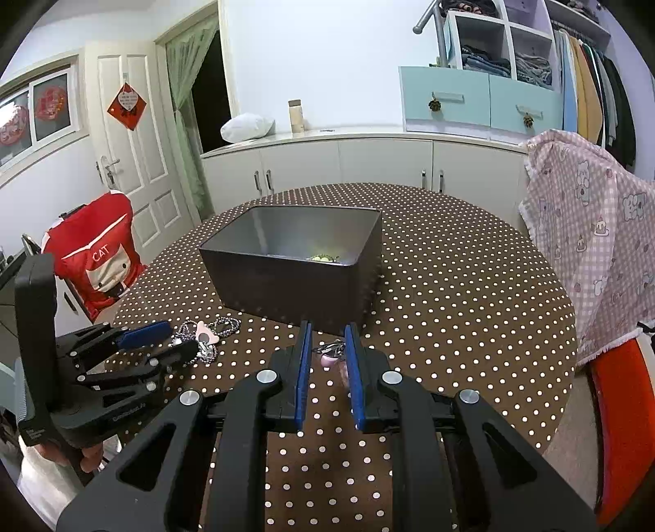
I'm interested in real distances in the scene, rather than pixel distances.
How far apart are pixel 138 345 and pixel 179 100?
2387 mm

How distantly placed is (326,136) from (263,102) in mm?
765

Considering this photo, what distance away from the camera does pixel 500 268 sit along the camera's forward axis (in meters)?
0.231

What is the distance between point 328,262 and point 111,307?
985mm

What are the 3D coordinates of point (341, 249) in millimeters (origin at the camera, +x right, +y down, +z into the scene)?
(11, -13, 186)

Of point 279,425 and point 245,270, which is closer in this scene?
point 279,425

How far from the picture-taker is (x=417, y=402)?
0.065m

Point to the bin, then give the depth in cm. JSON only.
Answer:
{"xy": [287, 282], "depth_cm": 17.7}

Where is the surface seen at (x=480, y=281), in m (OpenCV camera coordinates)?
(0.154, 0.014, 0.221)

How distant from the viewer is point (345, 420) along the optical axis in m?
0.136

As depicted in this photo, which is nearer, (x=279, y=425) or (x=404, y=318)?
(x=279, y=425)

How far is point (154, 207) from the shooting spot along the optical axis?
1663 millimetres

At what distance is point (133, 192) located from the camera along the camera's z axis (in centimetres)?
141.1

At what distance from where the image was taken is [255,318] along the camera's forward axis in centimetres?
21.8

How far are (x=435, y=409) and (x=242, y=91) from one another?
1826 millimetres

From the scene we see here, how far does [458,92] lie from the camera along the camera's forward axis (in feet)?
2.337

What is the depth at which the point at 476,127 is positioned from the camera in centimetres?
77.5

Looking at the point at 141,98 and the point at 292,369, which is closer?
the point at 292,369

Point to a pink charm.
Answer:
[330,360]
